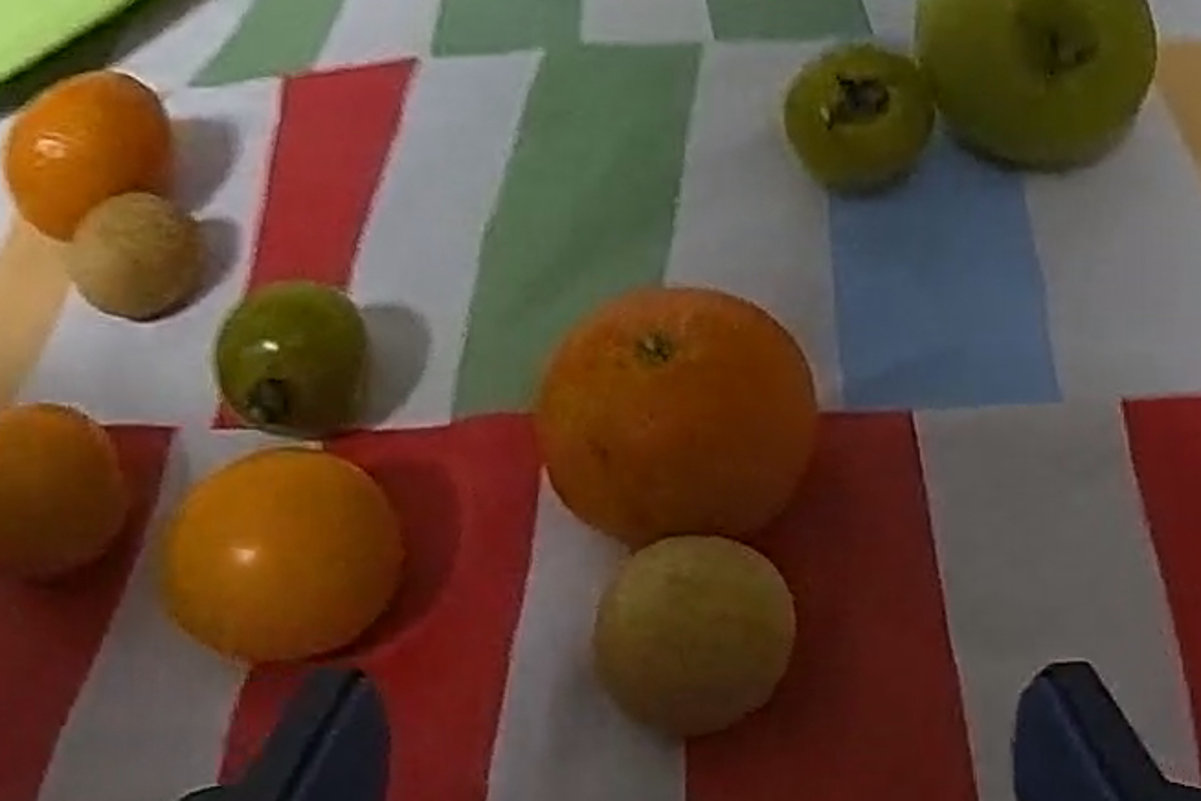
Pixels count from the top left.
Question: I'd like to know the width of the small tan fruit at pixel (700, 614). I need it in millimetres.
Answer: 27 millimetres or so.

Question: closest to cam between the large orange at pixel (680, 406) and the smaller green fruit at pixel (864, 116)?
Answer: The large orange is nearer the lens.

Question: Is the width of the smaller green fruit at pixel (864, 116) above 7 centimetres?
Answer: No

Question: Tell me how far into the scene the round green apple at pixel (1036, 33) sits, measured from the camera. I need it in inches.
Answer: Its depth is about 8.0 inches.

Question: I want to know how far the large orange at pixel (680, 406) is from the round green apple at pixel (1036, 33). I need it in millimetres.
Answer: Somewhere around 106 millimetres.

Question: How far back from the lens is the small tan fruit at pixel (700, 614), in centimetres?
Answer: Its depth is about 14.8 centimetres.

